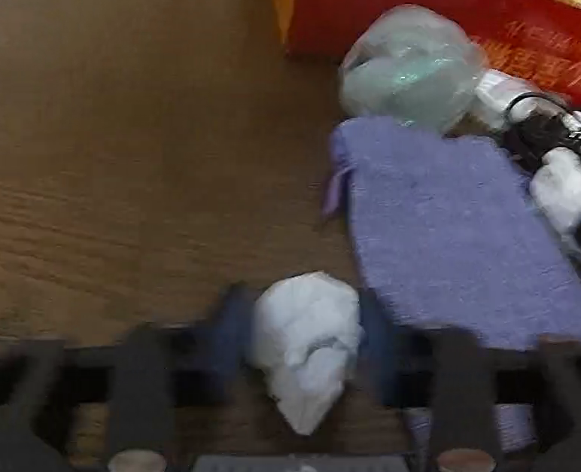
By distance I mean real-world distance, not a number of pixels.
straight-line distance the spot at pixel (120,360) to the spot at pixel (565,425): 7.0 centimetres.
farther object (the spot at pixel (120,360) | the spot at pixel (68,80)): The spot at pixel (68,80).
the spot at pixel (141,183) distance to camera: 20.3 centimetres.
